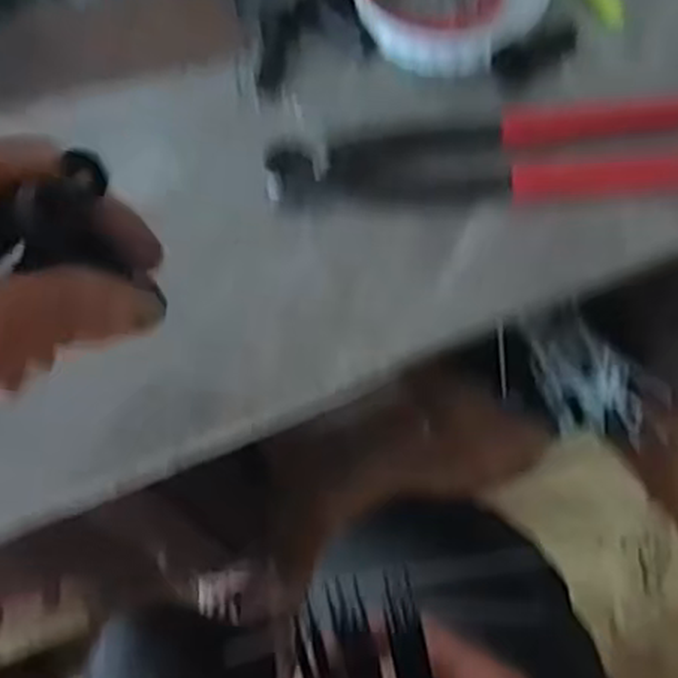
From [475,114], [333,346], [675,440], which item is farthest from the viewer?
[675,440]

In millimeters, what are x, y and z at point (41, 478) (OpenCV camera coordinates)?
(-119, 56, 346)

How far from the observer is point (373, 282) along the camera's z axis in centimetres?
35.4

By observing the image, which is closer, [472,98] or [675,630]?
[472,98]

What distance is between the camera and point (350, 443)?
109.2cm

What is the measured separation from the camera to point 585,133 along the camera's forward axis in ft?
1.219

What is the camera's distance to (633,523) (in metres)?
1.051

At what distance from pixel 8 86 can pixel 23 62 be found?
16 millimetres

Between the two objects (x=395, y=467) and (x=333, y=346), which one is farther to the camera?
(x=395, y=467)

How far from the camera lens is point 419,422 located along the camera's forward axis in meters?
1.137

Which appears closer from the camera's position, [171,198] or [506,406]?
[171,198]

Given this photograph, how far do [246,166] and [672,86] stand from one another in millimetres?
185

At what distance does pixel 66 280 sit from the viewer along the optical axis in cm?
25.2

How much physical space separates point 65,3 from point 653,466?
0.942m

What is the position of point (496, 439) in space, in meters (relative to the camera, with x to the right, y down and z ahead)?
(0.208, 0.133, 1.130)

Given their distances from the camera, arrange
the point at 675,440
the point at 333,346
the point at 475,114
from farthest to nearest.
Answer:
1. the point at 675,440
2. the point at 475,114
3. the point at 333,346

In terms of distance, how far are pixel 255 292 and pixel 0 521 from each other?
13.6cm

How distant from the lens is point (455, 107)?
1.263 feet

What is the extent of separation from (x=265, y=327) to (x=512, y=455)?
82.9 cm

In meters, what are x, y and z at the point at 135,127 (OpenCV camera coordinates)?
(-0.089, -0.092, 0.390)

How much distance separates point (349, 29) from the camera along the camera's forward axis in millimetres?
399

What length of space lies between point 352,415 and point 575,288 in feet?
2.468

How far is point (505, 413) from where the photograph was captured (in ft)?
3.696
